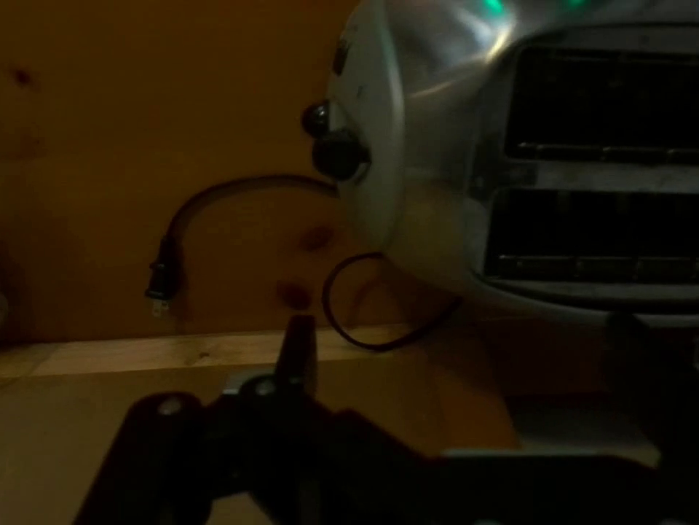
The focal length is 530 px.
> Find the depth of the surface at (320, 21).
It's about 35 cm away.
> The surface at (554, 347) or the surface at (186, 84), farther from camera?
The surface at (554, 347) is farther.
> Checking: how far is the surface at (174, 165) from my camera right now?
Depth: 39 cm.
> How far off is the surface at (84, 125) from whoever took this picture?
The camera is 37 cm from the surface at (84, 125).
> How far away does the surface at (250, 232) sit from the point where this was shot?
Maybe 41 cm.
